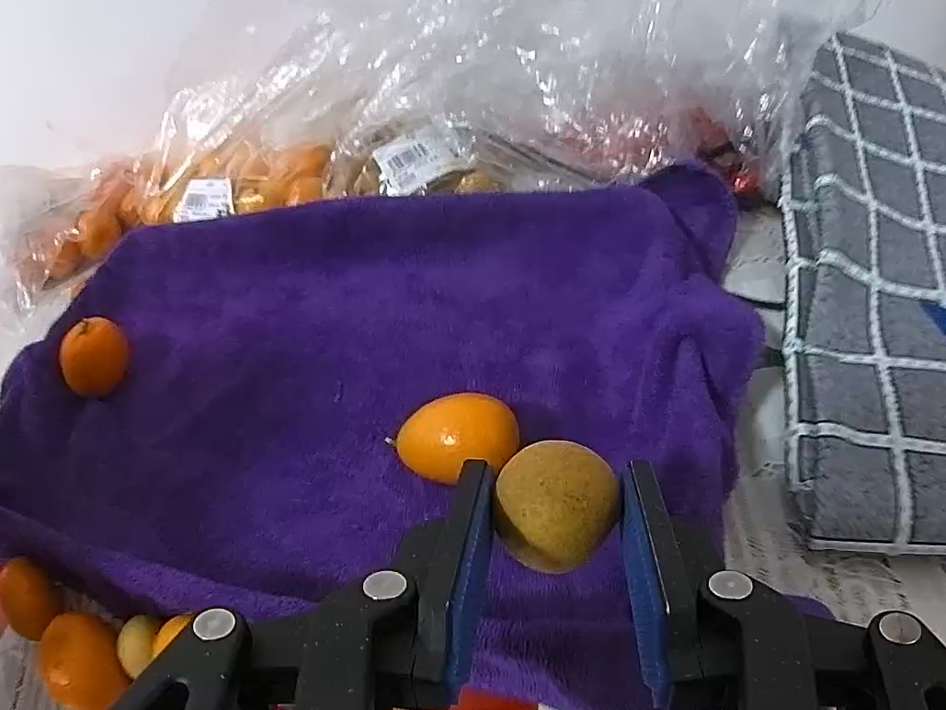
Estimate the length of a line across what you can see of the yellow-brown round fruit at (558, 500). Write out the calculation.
Real size ≈ 2.8 cm
Edge pixels: (558, 440), (558, 572)
Size in pixels = 572 - 440 = 132 px
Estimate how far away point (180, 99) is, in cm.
33.3
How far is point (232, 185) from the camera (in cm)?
31.8
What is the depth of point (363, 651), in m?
0.061
